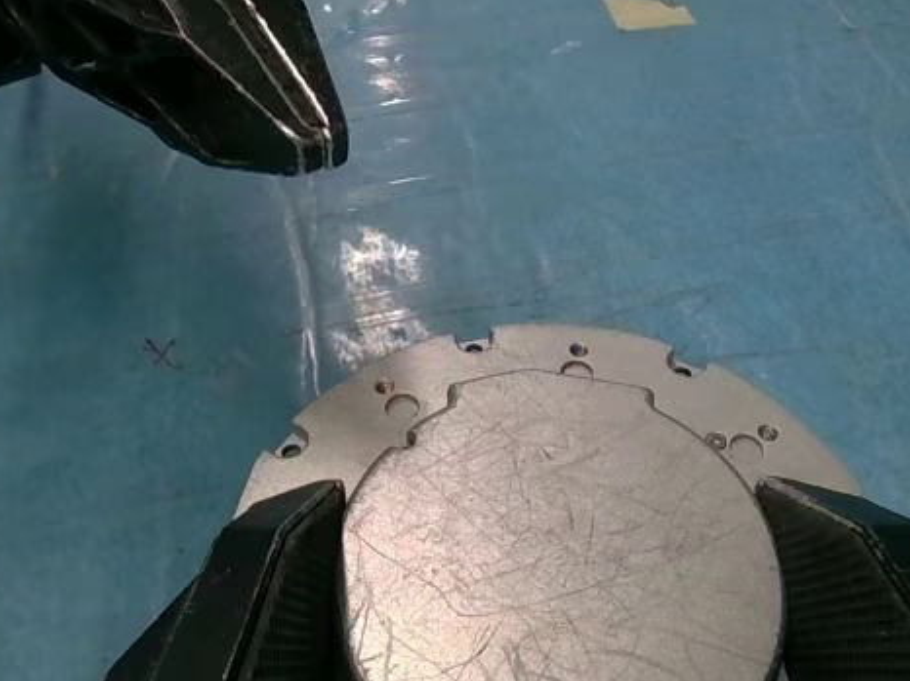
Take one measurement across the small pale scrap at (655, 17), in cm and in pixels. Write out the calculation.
Real size ≈ 2.8 cm
Endpoints: (608, 8), (693, 24)
Size in pixels = √((693 − 608)² + (24 − 8)²) = 86 px
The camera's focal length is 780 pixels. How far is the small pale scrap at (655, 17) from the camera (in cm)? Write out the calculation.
Distance from the camera = focal length × real size ÷ size in pixels = 780 × 2.8 ÷ 86 = 25.4 cm
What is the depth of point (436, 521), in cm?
9.5
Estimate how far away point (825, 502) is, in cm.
8.7
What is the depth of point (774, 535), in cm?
9.6
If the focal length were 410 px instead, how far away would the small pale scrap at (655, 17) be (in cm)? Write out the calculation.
Distance from the camera = focal length × real size ÷ size in pixels = 410 × 2.8 ÷ 86 = 13.3 cm
